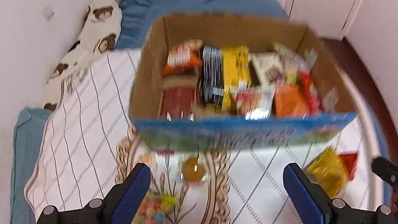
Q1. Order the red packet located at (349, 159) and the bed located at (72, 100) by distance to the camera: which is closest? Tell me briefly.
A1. It's the red packet.

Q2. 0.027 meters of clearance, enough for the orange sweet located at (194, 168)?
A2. No

